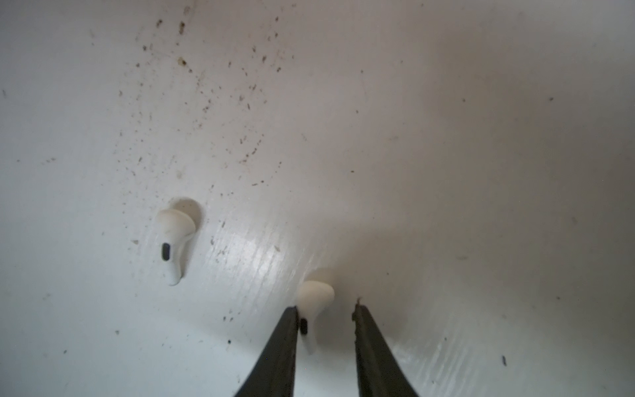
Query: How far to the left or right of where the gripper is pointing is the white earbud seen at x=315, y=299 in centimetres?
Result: 0.4 cm to the left to line up with the white earbud seen at x=315, y=299.
